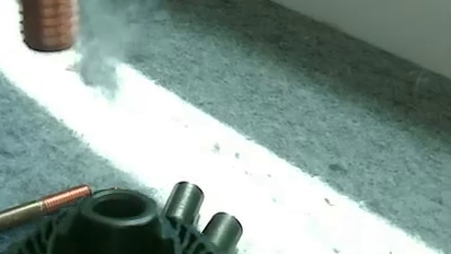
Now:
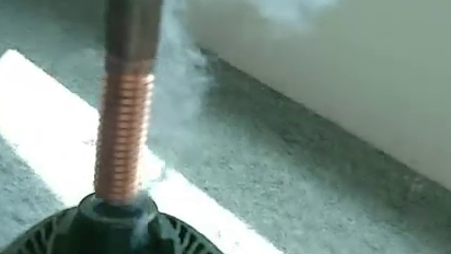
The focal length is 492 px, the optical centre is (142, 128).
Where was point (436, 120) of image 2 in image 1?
[440, 9]
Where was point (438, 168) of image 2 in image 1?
[444, 59]
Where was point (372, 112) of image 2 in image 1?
[372, 8]
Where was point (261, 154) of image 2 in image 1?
[257, 64]
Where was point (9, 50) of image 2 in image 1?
out of view
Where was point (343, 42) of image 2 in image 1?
out of view
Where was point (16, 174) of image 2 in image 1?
out of view
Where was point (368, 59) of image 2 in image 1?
out of view
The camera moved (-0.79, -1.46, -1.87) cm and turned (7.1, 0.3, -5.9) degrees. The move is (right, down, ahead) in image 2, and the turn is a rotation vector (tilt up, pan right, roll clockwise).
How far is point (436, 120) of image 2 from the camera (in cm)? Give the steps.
Match in image 1: (440, 9)
Lens distortion: small
With the camera's turn undone = (440, 9) rotated by (-7.1, -0.3, 5.9) degrees = (438, 102)
Disparity in y = 102 − 120 = -18 px
Pixels from centre = 102 − 128 = -26 px
Depth = (focal length × move down − pixels from centre × move ahead) ÷ disparity = (492 × (-1.46) − (-26) × (-1.87)) ÷ (-18) = (-718.32 − 48.62) ÷ (-18) = -766.94 ÷ (-18) = 42.6 cm
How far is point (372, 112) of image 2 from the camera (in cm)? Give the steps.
Match in image 1: (372, 8)
Lens distortion: small
With the camera's turn undone = (372, 8) rotated by (-7.1, -0.3, 5.9) degrees = (372, 95)
Disparity in y = 95 − 112 = -17 px
Pixels from centre = 95 − 128 = -33 px
Depth = (focal length × move down − pixels from centre × move ahead) ÷ disparity = (492 × (-1.46) − (-33) × (-1.87)) ÷ (-17) = (-718.32 − 61.71) ÷ (-17) = -780.03 ÷ (-17) = 45.9 cm
